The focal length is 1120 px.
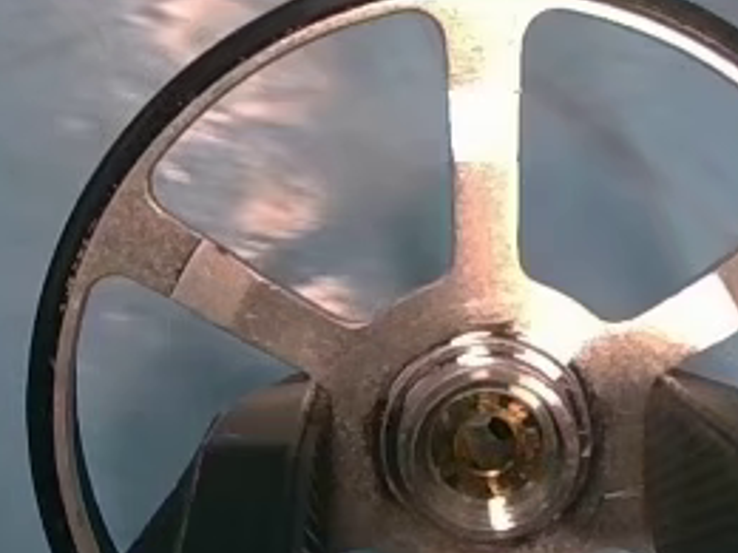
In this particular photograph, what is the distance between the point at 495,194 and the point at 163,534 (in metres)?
0.040

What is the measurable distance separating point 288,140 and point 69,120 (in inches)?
1.22

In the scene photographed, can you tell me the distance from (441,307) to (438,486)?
0.60 inches

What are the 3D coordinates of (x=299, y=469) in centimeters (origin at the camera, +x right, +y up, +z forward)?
(-0.5, -1.3, 7.8)

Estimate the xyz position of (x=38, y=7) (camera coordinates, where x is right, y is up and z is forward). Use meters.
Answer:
(-0.047, 0.038, 0.159)

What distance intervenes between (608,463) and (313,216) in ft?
0.254

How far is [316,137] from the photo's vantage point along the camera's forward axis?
165mm

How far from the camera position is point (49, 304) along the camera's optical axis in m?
0.096

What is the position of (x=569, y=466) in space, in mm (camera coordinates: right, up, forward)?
(17, -16, 94)

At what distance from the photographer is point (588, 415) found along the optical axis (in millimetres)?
95

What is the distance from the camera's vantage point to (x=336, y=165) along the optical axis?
16.4 cm

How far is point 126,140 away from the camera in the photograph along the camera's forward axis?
0.095 m

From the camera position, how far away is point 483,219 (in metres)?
0.095

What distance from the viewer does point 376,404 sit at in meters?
0.095

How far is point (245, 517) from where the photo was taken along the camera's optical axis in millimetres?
74

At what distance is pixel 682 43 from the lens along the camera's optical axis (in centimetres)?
9.5
